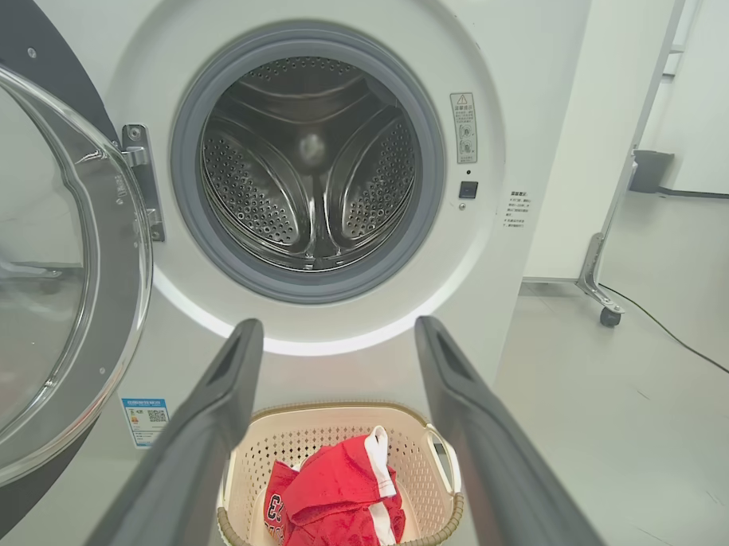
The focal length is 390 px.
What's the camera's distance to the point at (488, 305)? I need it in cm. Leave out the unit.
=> 55.9
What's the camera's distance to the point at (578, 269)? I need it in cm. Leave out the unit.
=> 130.0
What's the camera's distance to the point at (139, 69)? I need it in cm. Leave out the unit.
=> 39.6
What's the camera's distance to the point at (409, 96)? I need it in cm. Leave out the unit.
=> 44.2
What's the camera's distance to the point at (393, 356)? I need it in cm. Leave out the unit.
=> 57.9
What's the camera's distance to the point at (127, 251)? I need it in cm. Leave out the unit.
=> 32.8
